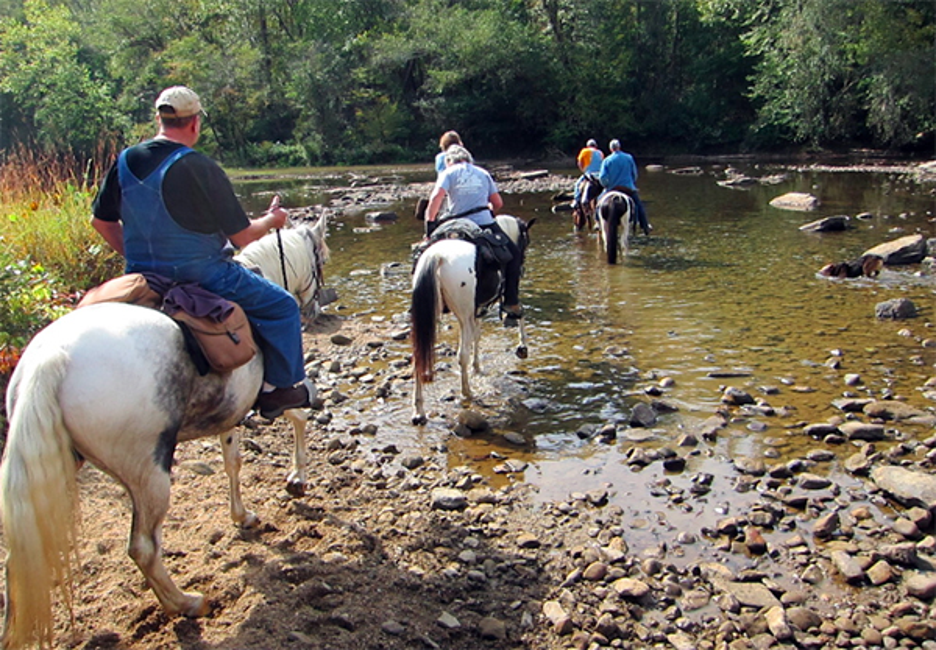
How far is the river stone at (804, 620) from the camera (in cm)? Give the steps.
Opposite edges: (787, 619), (821, 619)
Physical size: about 17.7 cm
Size in the image = 821 - 787 = 34 px
Focal length: about 720 px
Distance = focal length * physical size / size in the image = 720 * 17.7 / 34 = 374.8 cm
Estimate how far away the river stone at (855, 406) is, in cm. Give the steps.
Opposite edges: (831, 402), (871, 402)
Physical size: about 35.4 cm
Size in the image = 871 - 831 = 40 px
Distance = focal length * physical size / size in the image = 720 * 35.4 / 40 = 637.2 cm
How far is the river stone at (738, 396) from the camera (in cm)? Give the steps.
Opposite edges: (721, 397), (755, 401)
Physical size: about 32.2 cm
Size in the image = sqrt((755 - 721)^2 + (401 - 397)^2) = 34 px
Distance = focal length * physical size / size in the image = 720 * 32.2 / 34 = 681.9 cm
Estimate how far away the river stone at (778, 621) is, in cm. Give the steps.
Opposite edges: (772, 606), (784, 640)
Physical size: about 18.6 cm
Size in the image = sqrt((784 - 772)^2 + (640 - 606)^2) = 36 px
Distance = focal length * physical size / size in the image = 720 * 18.6 / 36 = 372.0 cm
